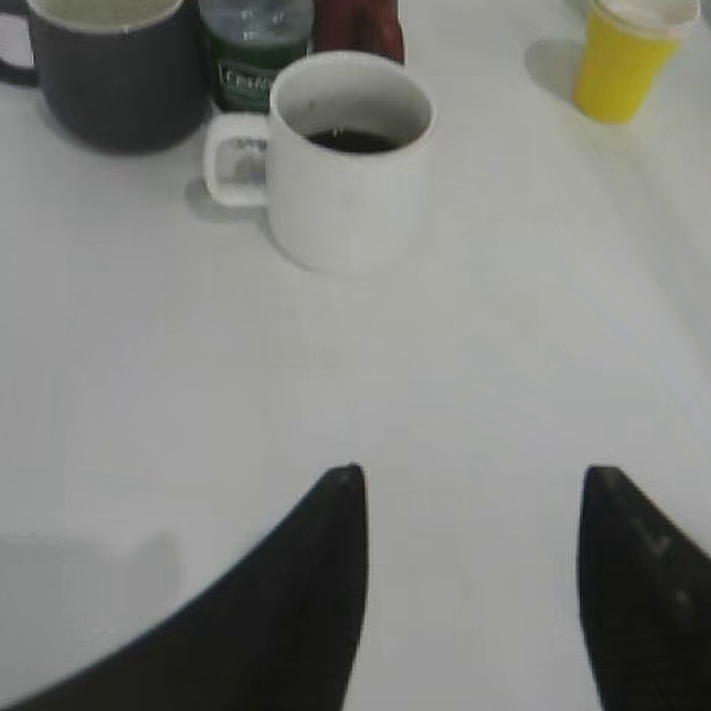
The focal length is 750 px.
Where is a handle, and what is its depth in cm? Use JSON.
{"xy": [9, 5], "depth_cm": 40.0}
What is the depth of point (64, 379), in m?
0.35
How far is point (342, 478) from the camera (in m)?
0.11
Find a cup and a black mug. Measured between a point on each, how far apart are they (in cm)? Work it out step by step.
Cup: at (345, 131), depth: about 41.9 cm
Black mug: at (118, 77), depth: about 39.3 cm
Gap across the image: about 11.6 cm
Depth gap = 41.9 - 39.3 = 2.6 cm
Distance = sqrt(gap across the image^2 + depth gap^2) = sqrt(11.6^2 + 2.6^2) = 11.9 cm
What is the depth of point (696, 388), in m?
0.41
